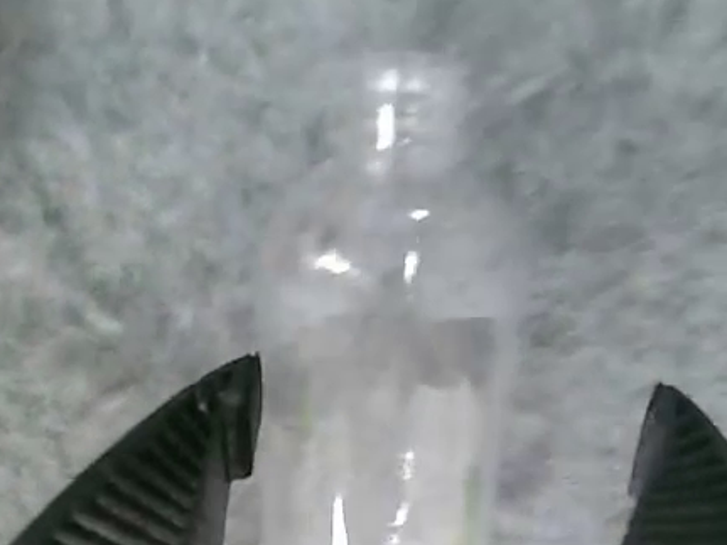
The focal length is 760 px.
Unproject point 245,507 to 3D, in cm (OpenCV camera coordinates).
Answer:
(-2.6, 5.1, 16.6)

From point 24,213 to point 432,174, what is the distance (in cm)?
7.6

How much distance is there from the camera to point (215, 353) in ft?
0.505

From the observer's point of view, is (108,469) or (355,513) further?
(355,513)

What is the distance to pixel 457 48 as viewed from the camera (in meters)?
0.131

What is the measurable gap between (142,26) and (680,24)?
0.091 m

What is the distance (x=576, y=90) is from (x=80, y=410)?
0.383 feet

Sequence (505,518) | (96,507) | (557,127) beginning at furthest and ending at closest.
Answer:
(505,518) → (557,127) → (96,507)

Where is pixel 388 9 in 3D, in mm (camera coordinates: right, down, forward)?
(4, -45, 128)

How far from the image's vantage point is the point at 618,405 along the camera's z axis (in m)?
0.161

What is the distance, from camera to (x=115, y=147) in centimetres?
13.7

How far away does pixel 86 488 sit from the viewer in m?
0.095

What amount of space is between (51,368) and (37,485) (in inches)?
1.19

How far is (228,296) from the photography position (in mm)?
149

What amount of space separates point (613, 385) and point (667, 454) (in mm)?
50

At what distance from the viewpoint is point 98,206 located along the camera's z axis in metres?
0.141

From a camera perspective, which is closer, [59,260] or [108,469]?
[108,469]

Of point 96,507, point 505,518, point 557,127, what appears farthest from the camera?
point 505,518

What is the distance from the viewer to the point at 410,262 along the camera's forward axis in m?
0.147

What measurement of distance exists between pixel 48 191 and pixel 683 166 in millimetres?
117

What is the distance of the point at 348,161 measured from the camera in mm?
139

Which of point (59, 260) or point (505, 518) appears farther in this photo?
point (505, 518)

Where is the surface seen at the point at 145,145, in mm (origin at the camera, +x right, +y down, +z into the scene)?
(-39, -23, 137)
